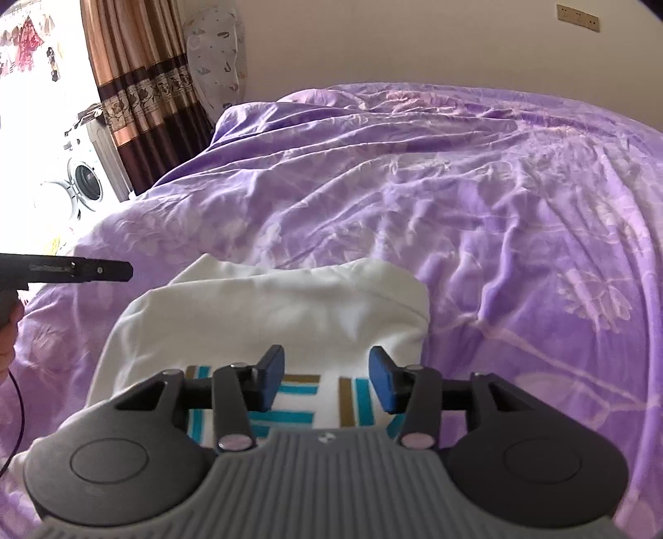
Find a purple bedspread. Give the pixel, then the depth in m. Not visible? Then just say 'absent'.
(477, 199), 0.313 m
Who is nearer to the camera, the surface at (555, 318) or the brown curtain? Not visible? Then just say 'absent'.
In the depth comparison of the surface at (555, 318) and the brown curtain, the closer one is the surface at (555, 318).
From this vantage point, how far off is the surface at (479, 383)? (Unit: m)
The depth of the surface at (479, 383) is 0.081 m.
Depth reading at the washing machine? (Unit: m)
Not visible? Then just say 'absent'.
Looking through the camera, the washing machine is about 1.587 m away.
